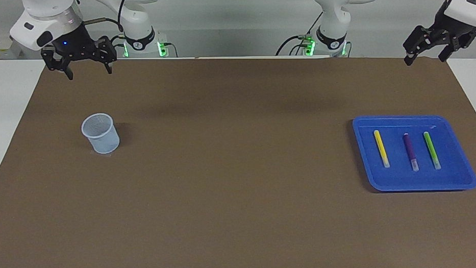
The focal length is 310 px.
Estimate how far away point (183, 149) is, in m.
1.00
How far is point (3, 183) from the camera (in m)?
0.92
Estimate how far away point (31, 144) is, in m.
1.00
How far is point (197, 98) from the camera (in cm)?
113.0
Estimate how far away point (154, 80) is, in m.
1.17
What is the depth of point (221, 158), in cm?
98.9
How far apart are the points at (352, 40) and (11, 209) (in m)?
1.95
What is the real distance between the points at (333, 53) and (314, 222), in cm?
77.6
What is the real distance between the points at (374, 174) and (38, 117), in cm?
111.1
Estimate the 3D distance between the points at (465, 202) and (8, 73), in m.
1.60
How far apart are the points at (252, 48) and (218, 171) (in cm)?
125.7
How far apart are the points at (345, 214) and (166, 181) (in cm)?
53.0
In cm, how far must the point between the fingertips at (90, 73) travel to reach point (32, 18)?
21.2
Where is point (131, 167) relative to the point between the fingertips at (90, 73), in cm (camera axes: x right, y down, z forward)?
3.6, 26.0, 19.2
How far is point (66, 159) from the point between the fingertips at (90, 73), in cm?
35.4
